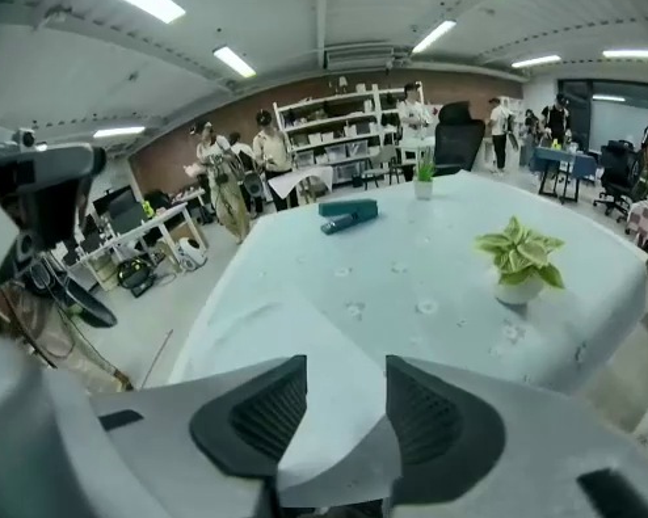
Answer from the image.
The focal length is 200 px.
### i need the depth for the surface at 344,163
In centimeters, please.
402.2 cm

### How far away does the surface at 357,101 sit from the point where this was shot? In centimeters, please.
351.2 cm

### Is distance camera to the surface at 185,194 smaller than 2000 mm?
no

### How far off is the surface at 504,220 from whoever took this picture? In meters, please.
0.295 m

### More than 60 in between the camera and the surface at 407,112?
yes

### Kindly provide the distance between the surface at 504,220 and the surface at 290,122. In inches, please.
181.7 in

